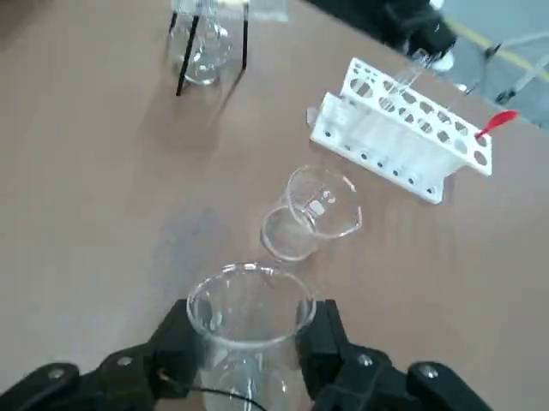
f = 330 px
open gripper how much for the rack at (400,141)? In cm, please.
11.9 centimeters

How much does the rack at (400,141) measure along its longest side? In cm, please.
21.9 centimeters end to end.

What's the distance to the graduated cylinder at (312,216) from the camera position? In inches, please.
Roughly 16.3 inches.

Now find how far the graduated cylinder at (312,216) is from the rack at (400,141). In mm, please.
That's roughly 167 millimeters.

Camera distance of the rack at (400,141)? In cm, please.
Its depth is about 45.6 centimeters.

